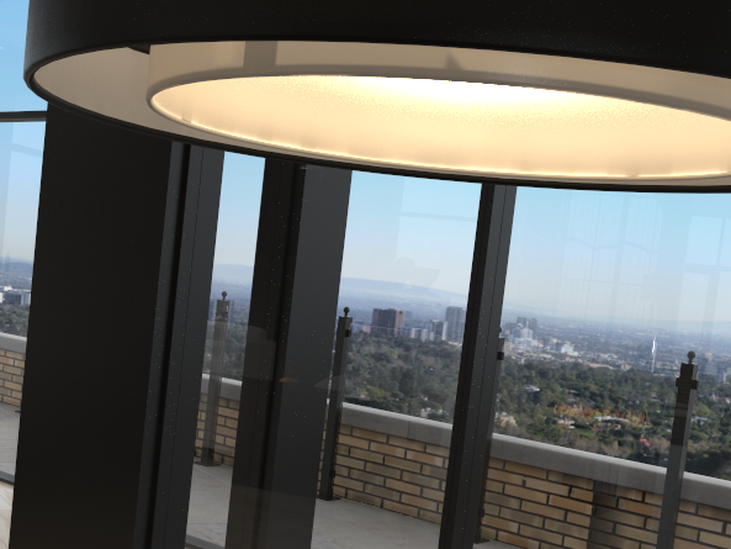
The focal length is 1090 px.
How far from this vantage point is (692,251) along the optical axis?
2532mm

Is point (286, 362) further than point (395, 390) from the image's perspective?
Yes

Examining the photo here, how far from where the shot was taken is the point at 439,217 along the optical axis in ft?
9.62

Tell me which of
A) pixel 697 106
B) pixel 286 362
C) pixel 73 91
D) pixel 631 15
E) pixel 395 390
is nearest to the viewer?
pixel 631 15

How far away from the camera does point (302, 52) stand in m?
0.53

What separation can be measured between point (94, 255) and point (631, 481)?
1.91 m

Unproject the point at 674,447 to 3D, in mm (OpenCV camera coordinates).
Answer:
(697, 393, 2517)

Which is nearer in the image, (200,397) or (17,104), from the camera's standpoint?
(200,397)

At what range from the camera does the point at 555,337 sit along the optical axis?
8.89ft

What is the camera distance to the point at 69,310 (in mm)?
3642

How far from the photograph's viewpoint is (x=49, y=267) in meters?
3.72

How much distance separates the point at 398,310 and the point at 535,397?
468 millimetres

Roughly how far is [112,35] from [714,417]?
2204 mm

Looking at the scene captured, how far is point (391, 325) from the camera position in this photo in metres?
3.00

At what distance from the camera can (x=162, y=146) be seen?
11.2 ft

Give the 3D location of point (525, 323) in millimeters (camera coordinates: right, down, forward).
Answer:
(396, 125, 2760)

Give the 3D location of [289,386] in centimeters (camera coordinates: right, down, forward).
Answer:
(-23, 33, 320)

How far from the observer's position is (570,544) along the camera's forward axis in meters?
2.64

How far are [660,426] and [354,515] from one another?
0.91m

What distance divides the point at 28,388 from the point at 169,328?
2.25 ft

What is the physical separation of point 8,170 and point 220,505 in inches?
134

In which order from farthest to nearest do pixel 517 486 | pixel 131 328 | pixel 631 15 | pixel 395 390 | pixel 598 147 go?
pixel 131 328
pixel 395 390
pixel 517 486
pixel 598 147
pixel 631 15

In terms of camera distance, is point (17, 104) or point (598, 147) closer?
point (598, 147)
